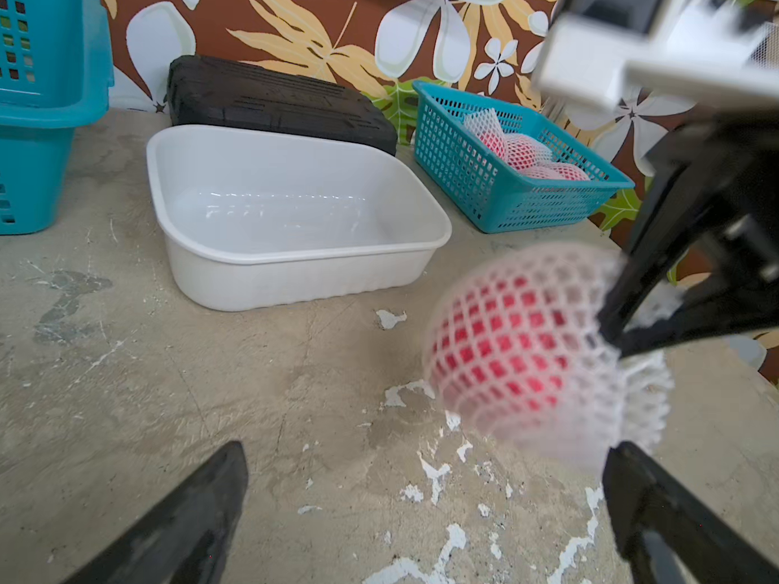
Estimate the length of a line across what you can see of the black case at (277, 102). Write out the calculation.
Real span ~ 23.7 cm
Endpoints: (168, 87), (384, 117)
Span in pixels = sqrt((384 - 168)**2 + (117 - 87)**2) = 218 px
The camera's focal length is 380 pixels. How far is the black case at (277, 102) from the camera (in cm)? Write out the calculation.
Distance = focal length * real span / span in pixels = 380 * 23.7 / 218 = 41.3 cm
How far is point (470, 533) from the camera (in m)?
0.239
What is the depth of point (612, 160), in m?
0.780
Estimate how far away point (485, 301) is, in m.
0.182
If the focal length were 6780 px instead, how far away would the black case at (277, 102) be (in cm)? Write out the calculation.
Distance = focal length * real span / span in pixels = 6780 * 23.7 / 218 = 737.1 cm
